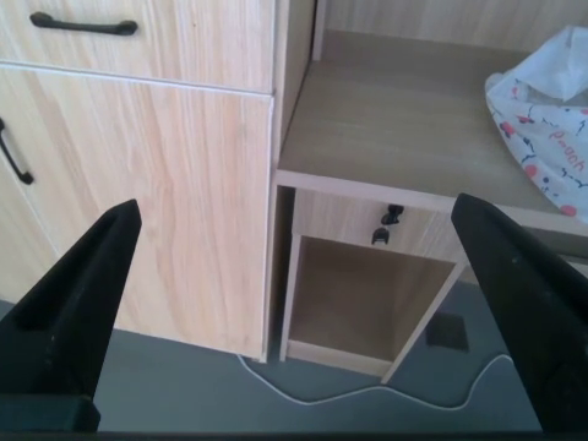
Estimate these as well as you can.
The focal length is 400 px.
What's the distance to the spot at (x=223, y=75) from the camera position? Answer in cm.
45.2cm
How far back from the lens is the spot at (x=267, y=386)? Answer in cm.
100.4cm
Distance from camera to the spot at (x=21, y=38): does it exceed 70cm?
no
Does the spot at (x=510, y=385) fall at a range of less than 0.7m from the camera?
no
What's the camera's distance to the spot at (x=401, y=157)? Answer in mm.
579mm
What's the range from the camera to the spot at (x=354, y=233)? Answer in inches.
24.3in
